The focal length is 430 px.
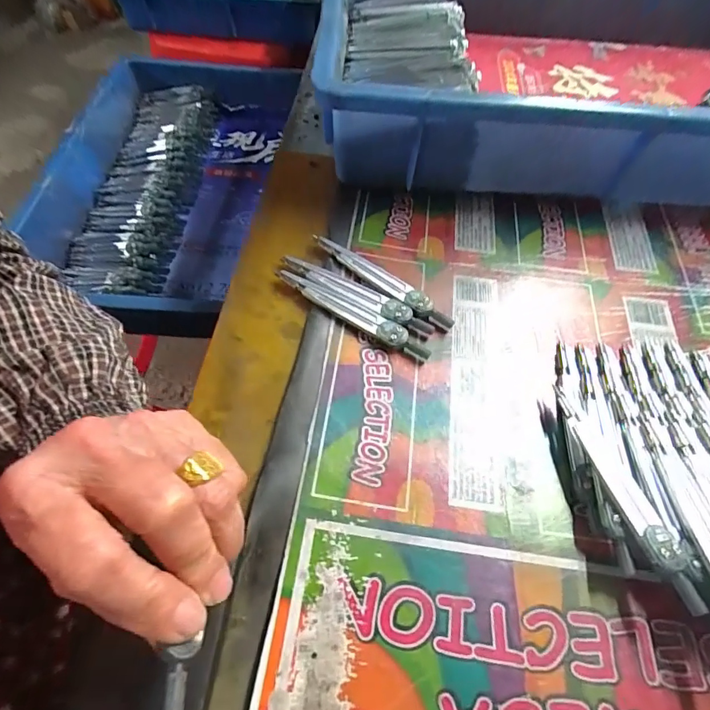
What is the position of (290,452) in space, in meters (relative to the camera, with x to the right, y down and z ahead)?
(-0.033, 0.050, 0.218)

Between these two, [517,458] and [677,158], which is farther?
[677,158]

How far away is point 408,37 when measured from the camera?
36.6 centimetres

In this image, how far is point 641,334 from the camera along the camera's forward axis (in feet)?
0.902

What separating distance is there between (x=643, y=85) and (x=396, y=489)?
47.0 cm

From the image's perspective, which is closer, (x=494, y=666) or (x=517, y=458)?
(x=494, y=666)

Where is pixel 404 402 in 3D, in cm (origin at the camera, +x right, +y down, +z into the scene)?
(2.8, 2.7, 24.2)

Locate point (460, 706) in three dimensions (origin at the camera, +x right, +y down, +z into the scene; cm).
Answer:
(4.3, 14.3, 17.3)

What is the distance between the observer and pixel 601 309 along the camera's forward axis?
28.4 centimetres

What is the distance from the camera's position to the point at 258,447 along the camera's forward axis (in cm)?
22.8

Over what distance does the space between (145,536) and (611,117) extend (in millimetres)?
323

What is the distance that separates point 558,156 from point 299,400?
0.241m

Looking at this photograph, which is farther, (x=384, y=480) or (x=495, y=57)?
(x=495, y=57)

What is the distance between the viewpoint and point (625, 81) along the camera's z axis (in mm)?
429

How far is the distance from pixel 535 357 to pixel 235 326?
0.186m

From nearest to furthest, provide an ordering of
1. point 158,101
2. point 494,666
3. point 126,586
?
point 126,586 < point 494,666 < point 158,101

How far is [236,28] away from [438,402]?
32.40 inches

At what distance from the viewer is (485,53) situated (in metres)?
0.433

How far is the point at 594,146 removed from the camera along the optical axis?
0.925 ft

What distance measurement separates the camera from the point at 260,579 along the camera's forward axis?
0.627ft

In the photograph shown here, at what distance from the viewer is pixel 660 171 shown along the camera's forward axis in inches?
11.87

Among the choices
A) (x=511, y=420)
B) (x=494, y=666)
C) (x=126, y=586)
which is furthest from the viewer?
(x=511, y=420)

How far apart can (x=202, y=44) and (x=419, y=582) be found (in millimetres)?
933
